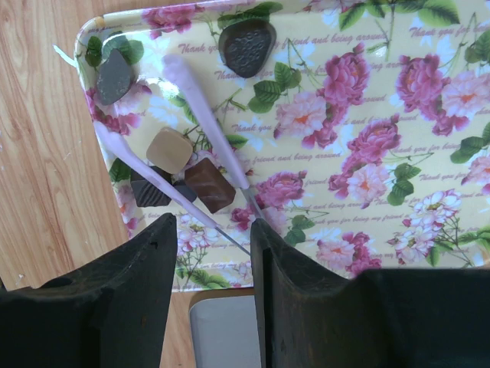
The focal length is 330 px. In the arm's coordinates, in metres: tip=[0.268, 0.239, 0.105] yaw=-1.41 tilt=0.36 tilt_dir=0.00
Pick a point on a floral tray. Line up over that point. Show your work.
Floral tray: at (390, 136)
Going straight down, the gripper lands at: (210, 147)
Offset right in the image ≈ 0.122 m
Offset up in the image ≈ 0.004 m
Image right, in the arm's axes = (cos(yaw), sin(yaw)) = (cos(-1.41), sin(-1.41)) = (0.160, -0.987)
Image up, in the arm's axes = (-sin(yaw), cos(yaw)) = (0.987, 0.160)
Move = offset right × image right + offset up × image up = 0.122 × (0.160, -0.987) + 0.004 × (0.987, 0.160) = (0.023, -0.120) m
Target = tip + move = (0.268, 0.239) + (0.023, -0.120) = (0.291, 0.119) m
Length of the move = √(0.023² + (-0.120)²) = 0.122 m
Lined up before the move (within 0.02 m)? 0.122 ≥ 0.02, so no
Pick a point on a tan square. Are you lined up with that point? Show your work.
Tan square: at (168, 152)
Going straight down, the gripper lands at: (210, 147)
Offset right in the image ≈ -0.028 m
Offset up in the image ≈ -0.002 m
Image right, in the arm's axes = (cos(yaw), sin(yaw)) = (cos(-1.41), sin(-1.41)) = (0.160, -0.987)
Image up, in the arm's axes = (-sin(yaw), cos(yaw)) = (0.987, 0.160)
Move = offset right × image right + offset up × image up = -0.028 × (0.160, -0.987) + (-0.002) × (0.987, 0.160) = (-0.006, 0.027) m
Target = tip + move = (0.268, 0.239) + (-0.006, 0.027) = (0.262, 0.266) m
Length of the move = √((-0.006)² + 0.027²) = 0.028 m
Lined up (within 0.02 m)? 0.028 ≥ 0.02, so no
